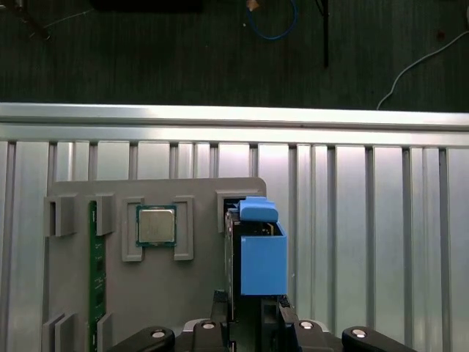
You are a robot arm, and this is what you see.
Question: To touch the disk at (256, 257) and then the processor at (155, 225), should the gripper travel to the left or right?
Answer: left

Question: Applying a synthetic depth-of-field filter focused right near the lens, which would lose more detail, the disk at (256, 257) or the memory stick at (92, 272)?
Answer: the memory stick

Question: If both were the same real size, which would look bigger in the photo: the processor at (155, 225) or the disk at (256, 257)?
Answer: the disk

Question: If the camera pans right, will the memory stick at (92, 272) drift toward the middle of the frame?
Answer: no

